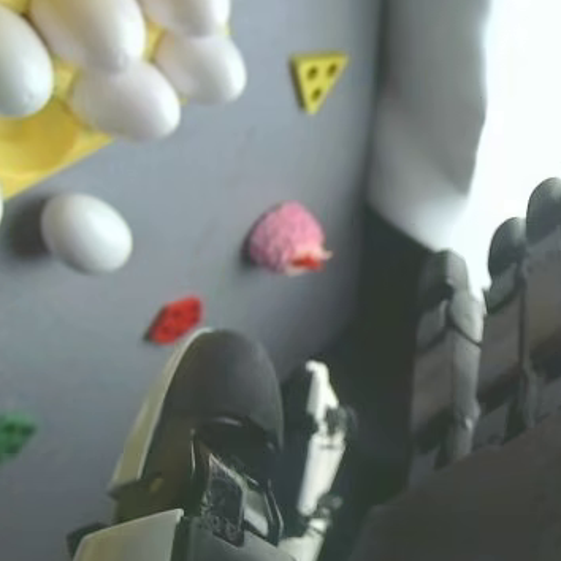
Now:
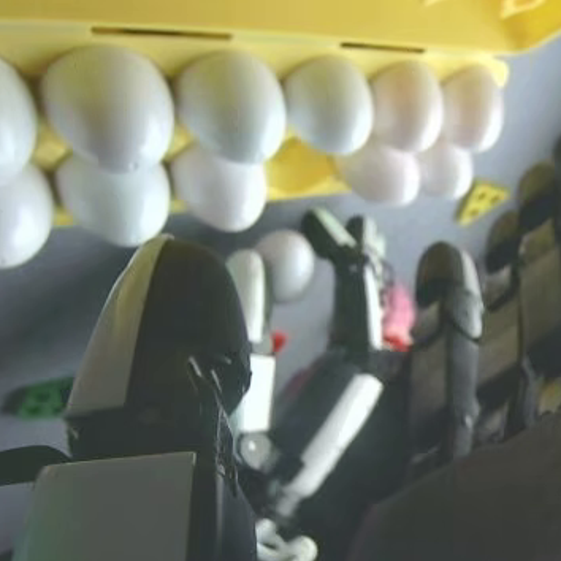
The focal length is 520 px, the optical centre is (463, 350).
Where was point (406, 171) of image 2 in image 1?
[152, 91]
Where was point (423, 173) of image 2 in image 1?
[177, 83]
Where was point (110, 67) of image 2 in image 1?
out of view
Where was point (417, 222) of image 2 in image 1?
[258, 131]
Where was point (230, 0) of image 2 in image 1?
out of view
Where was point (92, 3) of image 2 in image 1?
out of view
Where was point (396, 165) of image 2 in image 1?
[133, 90]
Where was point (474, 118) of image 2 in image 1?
out of view
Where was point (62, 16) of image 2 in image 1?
out of view
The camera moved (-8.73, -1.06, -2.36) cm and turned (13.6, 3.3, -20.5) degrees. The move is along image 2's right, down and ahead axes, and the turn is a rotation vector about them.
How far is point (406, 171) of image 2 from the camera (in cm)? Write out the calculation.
Same point in image 1: (152, 91)
Lens distortion: small
Corrected for the turn = (152, 91) rotated by (-13.6, -3.3, 20.5) degrees = (229, 136)
Disparity in x = 229 - 406 = -177 px
Pixels from centre = 229 - 463 = -234 px
Depth = (focal length * move right - pixels from centre * move ahead) / disparity = (520 * (-8.73) - (-234) * (-2.36)) / (-177) = (-4539.6 - 552.24) / (-177) = -5091.84 / (-177) = 28.8 cm
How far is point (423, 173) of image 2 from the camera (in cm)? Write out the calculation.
Same point in image 1: (177, 83)
Lens distortion: small
Corrected for the turn = (177, 83) rotated by (-13.6, -3.3, 20.5) degrees = (254, 139)
Disparity in x = 254 - 423 = -169 px
Pixels from centre = 254 - 463 = -209 px
Depth = (focal length * move right - pixels from centre * move ahead) / disparity = (520 * (-8.73) - (-209) * (-2.36)) / (-169) = (-4539.6 - 493.24) / (-169) = -5032.84 / (-169) = 29.8 cm
